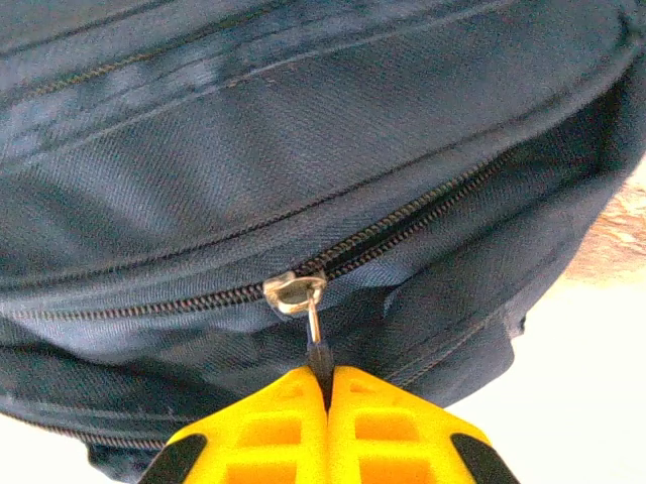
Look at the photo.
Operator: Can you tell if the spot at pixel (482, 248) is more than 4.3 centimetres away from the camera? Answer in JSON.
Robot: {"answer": true}
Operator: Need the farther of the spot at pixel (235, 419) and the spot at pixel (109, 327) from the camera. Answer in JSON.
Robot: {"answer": "spot at pixel (109, 327)"}
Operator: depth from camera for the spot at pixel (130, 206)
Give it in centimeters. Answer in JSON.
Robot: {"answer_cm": 8.7}
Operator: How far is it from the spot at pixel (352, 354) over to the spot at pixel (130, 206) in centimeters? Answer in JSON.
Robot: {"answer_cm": 6.4}
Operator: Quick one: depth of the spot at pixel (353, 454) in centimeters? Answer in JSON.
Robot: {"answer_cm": 5.8}
